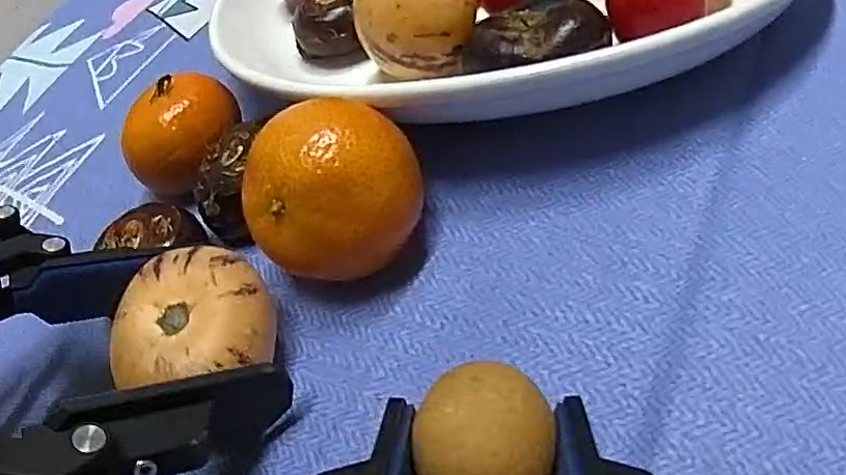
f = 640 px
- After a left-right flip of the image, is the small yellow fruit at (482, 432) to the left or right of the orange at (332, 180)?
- left
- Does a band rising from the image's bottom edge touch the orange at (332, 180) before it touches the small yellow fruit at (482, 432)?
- no
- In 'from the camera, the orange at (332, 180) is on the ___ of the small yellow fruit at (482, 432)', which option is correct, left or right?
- left
